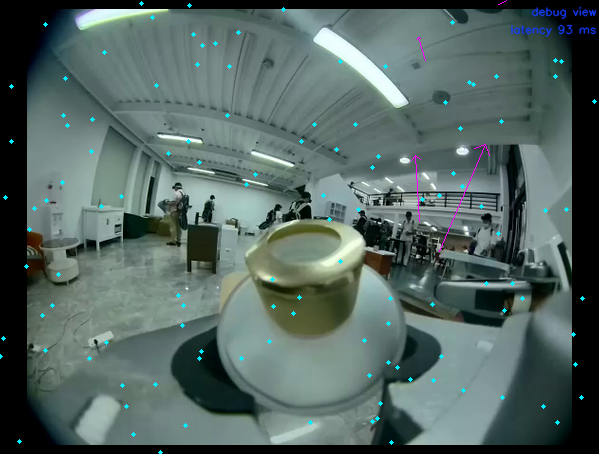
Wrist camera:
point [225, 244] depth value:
3.41 m
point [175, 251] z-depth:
2.58 m
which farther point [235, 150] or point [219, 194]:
Point [219, 194]
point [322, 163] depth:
3.86 m
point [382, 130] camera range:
1.99 m
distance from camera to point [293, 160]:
4.01 m
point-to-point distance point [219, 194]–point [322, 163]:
4.19 m
